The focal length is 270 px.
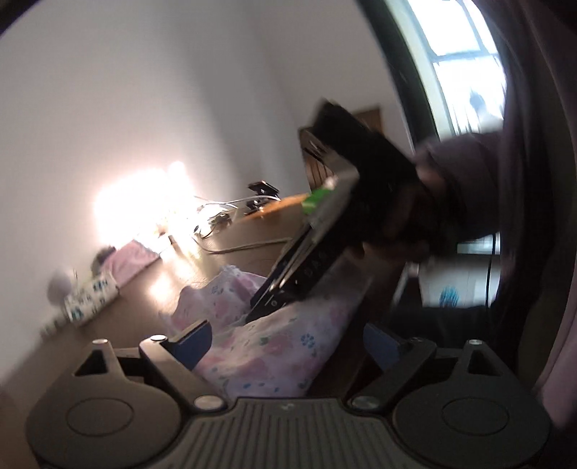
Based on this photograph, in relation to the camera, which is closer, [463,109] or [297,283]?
[297,283]

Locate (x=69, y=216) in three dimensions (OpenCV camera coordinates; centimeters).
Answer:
(-69.5, -14.2, 63.6)

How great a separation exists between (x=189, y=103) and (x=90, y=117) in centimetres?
42.9

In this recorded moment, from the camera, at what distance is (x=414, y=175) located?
19.1 cm

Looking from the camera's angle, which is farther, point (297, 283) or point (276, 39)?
point (276, 39)

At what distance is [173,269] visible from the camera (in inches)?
21.55

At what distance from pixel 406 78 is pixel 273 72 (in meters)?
0.738

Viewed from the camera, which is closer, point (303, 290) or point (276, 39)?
point (303, 290)

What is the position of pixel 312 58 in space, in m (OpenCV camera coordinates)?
(0.109, -1.070, 1.144)

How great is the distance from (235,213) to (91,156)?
54.7 centimetres

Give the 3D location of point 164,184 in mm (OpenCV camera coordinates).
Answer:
(-464, -282, 893)

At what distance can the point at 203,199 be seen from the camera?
3.355ft

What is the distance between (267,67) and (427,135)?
3.108 feet

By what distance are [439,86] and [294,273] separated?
7.237ft

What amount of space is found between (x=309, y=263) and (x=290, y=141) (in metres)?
1.382

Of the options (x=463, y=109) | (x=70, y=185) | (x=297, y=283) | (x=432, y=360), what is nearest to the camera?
(x=432, y=360)

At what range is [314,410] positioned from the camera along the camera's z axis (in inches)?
2.35

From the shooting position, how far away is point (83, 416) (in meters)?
0.046

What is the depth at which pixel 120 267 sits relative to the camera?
66.0 centimetres

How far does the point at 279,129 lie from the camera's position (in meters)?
1.337

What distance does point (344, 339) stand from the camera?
20.7cm

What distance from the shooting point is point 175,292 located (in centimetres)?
42.4

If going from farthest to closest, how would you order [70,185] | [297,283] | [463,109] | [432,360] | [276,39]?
[463,109] > [276,39] > [70,185] > [297,283] > [432,360]
